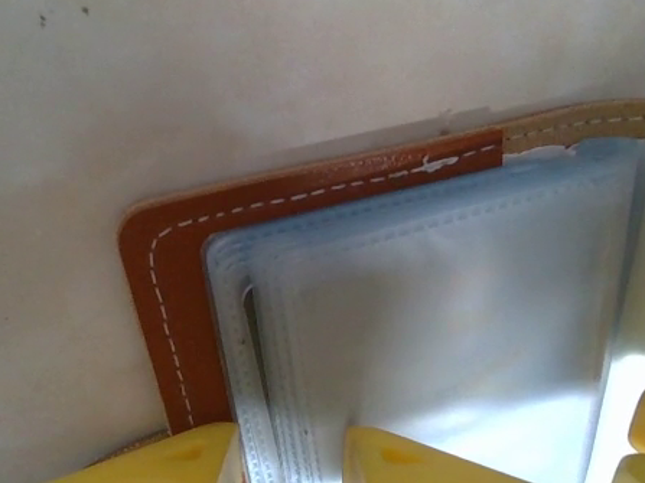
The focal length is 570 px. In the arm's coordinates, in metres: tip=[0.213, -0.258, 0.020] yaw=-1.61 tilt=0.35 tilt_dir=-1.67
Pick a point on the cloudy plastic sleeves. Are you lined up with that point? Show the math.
Cloudy plastic sleeves: at (456, 328)
Spot straight below the gripper: (292, 452)
Error right in the picture ≈ 0.026 m
Error up in the picture ≈ 0.022 m
Picture right, in the arm's axes = (cos(yaw), sin(yaw)) = (cos(-1.61), sin(-1.61)) = (-0.039, -0.999)
Picture up, in the arm's axes = (-sin(yaw), cos(yaw)) = (0.999, -0.039)
Move = error right * picture right + error up * picture up = 0.026 * (-0.039, -0.999) + 0.022 * (0.999, -0.039) = (0.021, -0.027) m
New position = tip + move = (0.213, -0.258) + (0.021, -0.027) = (0.234, -0.285) m
Length of the move = sqrt(0.021^2 + (-0.027)^2) = 0.034 m
Lined up (within 0.02 m)? 0.034 >= 0.02, so no
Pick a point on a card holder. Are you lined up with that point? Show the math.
Card holder: at (165, 287)
Spot straight below the gripper: (292, 452)
Error right in the picture ≈ -0.016 m
Error up in the picture ≈ 0.032 m
Picture right, in the arm's axes = (cos(yaw), sin(yaw)) = (cos(-1.61), sin(-1.61)) = (-0.039, -0.999)
Picture up, in the arm's axes = (-sin(yaw), cos(yaw)) = (0.999, -0.039)
Move = error right * picture right + error up * picture up = -0.016 * (-0.039, -0.999) + 0.032 * (0.999, -0.039) = (0.033, 0.015) m
New position = tip + move = (0.213, -0.258) + (0.033, 0.015) = (0.246, -0.243) m
Length of the move = sqrt(0.033^2 + 0.015^2) = 0.036 m
Lined up (within 0.02 m)? 0.036 >= 0.02, so no
